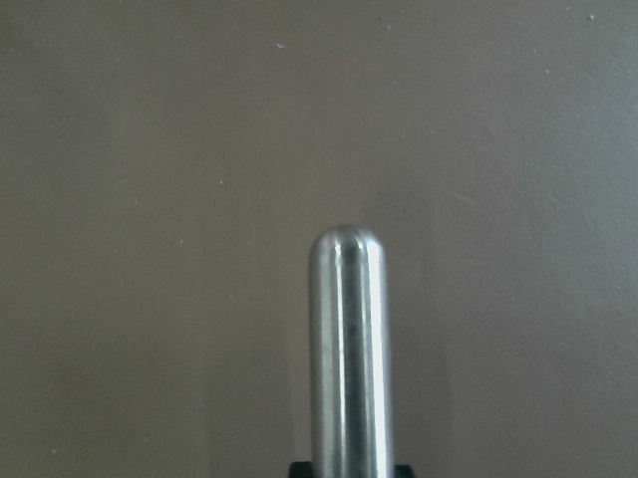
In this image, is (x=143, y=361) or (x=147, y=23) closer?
(x=143, y=361)

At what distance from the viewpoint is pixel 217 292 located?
0.599ft

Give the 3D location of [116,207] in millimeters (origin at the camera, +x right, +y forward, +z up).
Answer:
(-80, 183, 13)

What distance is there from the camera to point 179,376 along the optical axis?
175 millimetres

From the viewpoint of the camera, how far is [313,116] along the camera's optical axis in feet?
0.662

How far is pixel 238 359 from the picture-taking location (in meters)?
0.179

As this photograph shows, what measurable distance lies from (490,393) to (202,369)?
4.56 inches

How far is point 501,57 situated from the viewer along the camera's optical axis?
219 mm

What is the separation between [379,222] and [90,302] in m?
0.118

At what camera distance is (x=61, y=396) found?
0.169 m

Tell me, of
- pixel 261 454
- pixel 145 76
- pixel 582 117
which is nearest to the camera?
pixel 261 454

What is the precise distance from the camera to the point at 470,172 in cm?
20.6

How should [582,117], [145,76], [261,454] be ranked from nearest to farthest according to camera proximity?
[261,454] → [145,76] → [582,117]

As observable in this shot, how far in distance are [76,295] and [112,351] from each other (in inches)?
1.00

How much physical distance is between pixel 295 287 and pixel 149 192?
7.0 centimetres

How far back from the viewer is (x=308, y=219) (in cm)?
19.3

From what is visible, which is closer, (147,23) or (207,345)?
(207,345)

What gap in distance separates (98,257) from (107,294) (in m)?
0.015

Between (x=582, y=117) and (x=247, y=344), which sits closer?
(x=247, y=344)

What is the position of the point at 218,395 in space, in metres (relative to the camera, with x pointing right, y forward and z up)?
(-0.038, 0.176, -0.058)

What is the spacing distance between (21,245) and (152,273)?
5.0 centimetres

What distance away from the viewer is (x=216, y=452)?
17.2 cm

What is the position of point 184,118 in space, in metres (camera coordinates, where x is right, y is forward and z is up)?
(-0.056, 0.194, 0.052)
